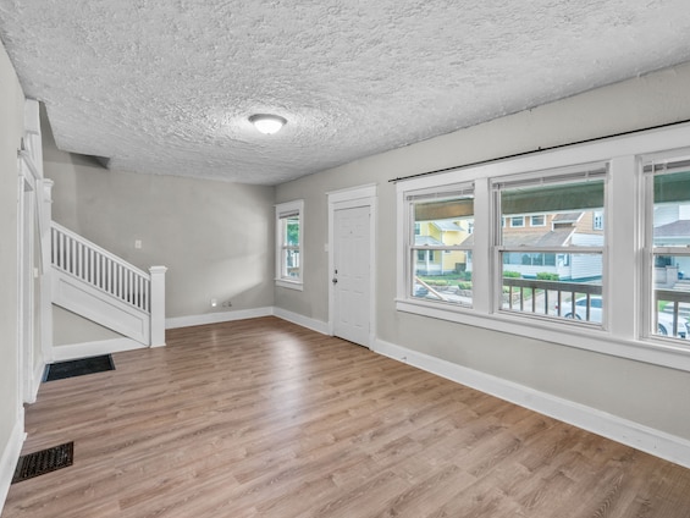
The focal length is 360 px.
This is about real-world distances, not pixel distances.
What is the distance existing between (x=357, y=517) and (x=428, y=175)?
3164 millimetres

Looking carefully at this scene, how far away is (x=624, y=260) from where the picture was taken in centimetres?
252

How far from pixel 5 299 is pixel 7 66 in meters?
1.45

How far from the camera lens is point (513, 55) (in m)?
2.22

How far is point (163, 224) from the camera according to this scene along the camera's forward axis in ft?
20.1

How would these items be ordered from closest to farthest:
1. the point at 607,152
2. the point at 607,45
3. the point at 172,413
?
the point at 607,45 < the point at 607,152 < the point at 172,413

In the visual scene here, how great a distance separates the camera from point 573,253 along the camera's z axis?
9.50 feet

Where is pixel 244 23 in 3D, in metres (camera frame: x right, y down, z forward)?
(-0.54, -1.27, 1.97)

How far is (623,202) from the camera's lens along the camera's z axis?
8.26 feet

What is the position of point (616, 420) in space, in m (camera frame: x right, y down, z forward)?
(1.98, 1.18, 2.55)

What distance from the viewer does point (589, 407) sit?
2.70 meters

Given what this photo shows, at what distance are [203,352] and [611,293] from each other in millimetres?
4480

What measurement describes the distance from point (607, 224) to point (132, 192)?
20.6ft

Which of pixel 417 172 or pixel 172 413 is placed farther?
pixel 417 172

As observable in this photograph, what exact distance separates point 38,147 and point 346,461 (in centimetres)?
389

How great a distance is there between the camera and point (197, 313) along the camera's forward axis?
6.42 metres

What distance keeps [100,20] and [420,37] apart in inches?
68.5

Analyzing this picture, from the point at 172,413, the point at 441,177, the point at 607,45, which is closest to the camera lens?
the point at 607,45

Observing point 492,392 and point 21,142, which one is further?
point 492,392

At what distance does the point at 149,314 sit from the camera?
497 centimetres

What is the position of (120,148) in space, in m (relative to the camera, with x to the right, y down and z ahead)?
(-2.72, -1.34, 4.49)

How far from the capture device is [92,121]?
359 cm

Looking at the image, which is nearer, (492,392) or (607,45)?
(607,45)
